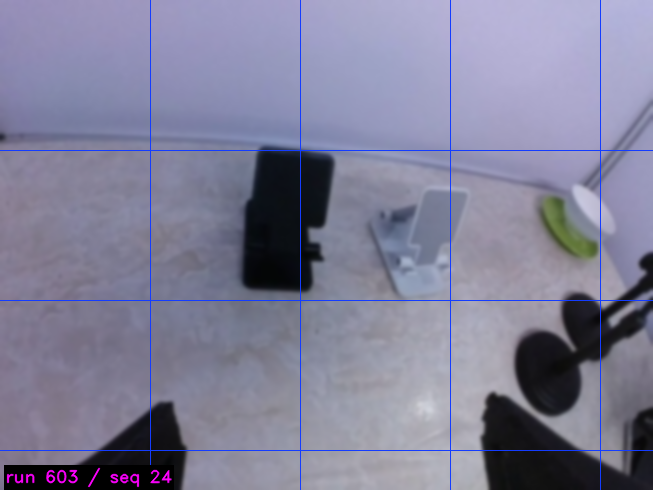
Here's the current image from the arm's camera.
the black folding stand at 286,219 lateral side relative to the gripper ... left
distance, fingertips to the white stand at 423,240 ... 11.7 inches
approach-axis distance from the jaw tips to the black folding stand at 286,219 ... 9.2 inches
